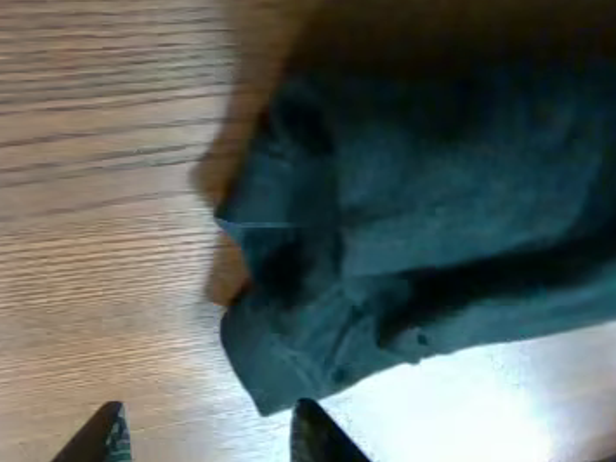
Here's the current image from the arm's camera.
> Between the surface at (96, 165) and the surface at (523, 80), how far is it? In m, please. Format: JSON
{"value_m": 0.098}
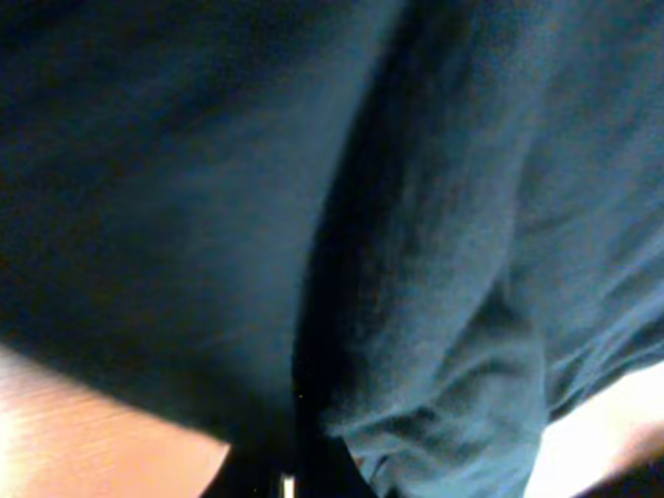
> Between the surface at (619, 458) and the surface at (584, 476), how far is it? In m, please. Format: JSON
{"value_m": 0.027}
